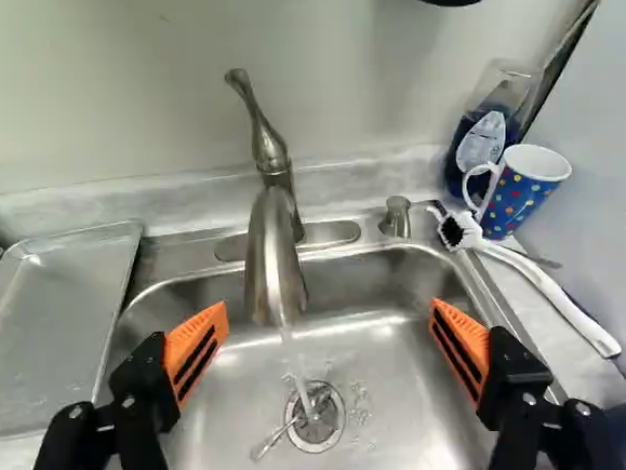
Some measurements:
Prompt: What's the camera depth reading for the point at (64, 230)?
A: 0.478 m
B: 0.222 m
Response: A: 0.478 m

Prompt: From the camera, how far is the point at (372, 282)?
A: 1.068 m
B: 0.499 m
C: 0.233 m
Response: B: 0.499 m

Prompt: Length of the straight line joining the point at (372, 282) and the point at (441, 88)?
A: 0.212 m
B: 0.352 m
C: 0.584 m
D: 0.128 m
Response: B: 0.352 m

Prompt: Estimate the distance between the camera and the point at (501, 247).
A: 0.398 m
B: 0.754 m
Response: A: 0.398 m

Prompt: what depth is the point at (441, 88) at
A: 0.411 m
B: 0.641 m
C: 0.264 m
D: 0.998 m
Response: A: 0.411 m

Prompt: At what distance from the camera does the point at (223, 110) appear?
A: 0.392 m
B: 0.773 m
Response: A: 0.392 m

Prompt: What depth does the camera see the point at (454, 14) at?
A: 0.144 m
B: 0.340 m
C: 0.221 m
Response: B: 0.340 m

